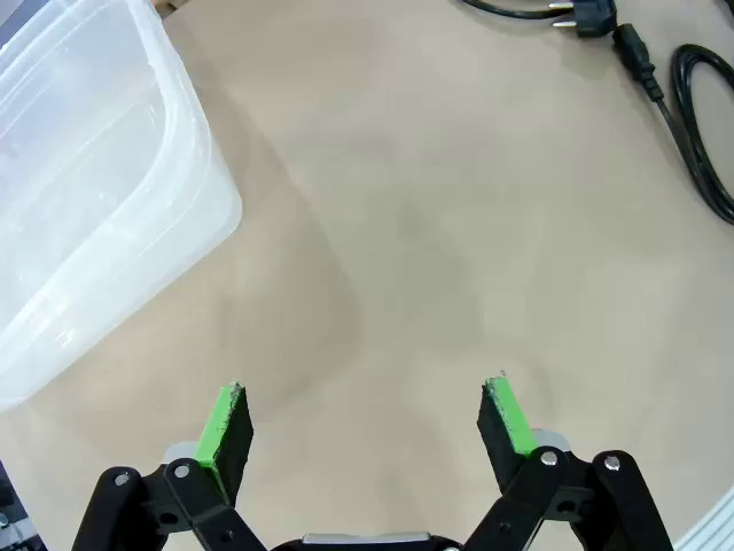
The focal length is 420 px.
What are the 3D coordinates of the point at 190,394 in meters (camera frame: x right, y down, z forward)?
(-0.115, 0.073, 0.251)

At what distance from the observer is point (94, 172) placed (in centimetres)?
27.2

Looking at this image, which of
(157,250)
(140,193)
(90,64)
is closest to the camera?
(140,193)

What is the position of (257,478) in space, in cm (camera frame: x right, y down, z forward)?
(-7.0, 12.5, 24.1)

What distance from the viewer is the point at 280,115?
26.5 centimetres

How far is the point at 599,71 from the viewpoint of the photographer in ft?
0.800

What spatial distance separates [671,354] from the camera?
219 millimetres

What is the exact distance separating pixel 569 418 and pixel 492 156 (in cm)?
16.9

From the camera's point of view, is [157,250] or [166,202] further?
[157,250]

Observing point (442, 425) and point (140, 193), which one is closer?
point (140, 193)

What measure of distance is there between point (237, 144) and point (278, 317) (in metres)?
0.123

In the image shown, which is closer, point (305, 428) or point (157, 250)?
point (157, 250)

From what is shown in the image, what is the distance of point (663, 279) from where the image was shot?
22.5cm

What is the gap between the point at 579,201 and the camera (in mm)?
237

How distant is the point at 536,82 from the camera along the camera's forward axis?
24.8 centimetres

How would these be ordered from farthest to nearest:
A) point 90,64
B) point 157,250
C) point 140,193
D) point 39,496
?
1. point 39,496
2. point 90,64
3. point 157,250
4. point 140,193

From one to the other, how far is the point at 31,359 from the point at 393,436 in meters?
0.222

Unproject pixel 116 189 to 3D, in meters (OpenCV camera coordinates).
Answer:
(-0.188, -0.070, 0.269)

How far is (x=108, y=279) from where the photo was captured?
171mm

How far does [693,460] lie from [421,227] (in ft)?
0.841

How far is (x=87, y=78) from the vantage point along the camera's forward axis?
9.42 inches

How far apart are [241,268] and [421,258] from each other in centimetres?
11.3

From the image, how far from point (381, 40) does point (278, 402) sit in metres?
0.256
